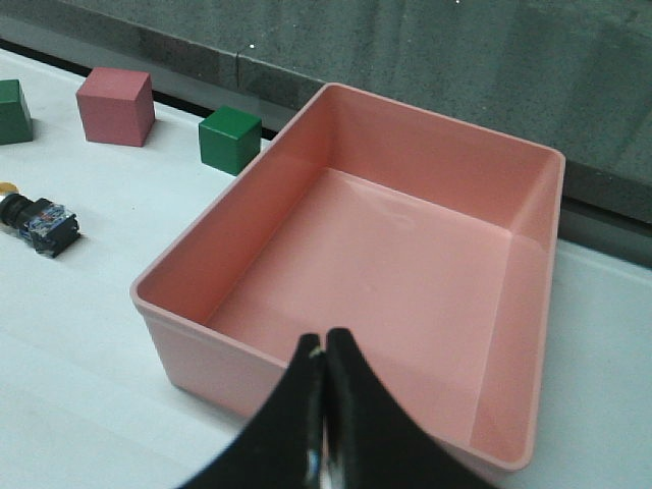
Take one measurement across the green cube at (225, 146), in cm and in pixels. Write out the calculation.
Real size ~ 6.6 cm
Opposite edges: (218, 168), (238, 110)
Size in pixels = sqrt((238 - 218)**2 + (168 - 110)**2) = 61 px
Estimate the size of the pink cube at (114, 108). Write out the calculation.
Real size ~ 7.9 cm
Opposite edges: (111, 142), (119, 69)
Size in pixels = sqrt((119 - 111)**2 + (142 - 69)**2) = 73 px
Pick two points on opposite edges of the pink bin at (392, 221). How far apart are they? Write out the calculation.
Real size ~ 24.2 cm
Opposite edges: (190, 227), (547, 307)
Size in pixels = sqrt((547 - 190)**2 + (307 - 227)**2) = 366 px
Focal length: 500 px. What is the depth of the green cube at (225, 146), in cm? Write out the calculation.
Depth = focal length * real size / size in pixels = 500 * 6.6 / 61 = 54.1 cm
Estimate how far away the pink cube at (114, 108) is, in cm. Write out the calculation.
Depth = focal length * real size / size in pixels = 500 * 7.9 / 73 = 54.1 cm
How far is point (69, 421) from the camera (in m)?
0.338
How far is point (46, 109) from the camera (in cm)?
58.6
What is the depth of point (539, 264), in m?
0.381
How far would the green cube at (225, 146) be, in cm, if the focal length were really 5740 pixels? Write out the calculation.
Depth = focal length * real size / size in pixels = 5740 * 6.6 / 61 = 621.0 cm
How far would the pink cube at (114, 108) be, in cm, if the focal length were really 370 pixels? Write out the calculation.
Depth = focal length * real size / size in pixels = 370 * 7.9 / 73 = 40.0 cm
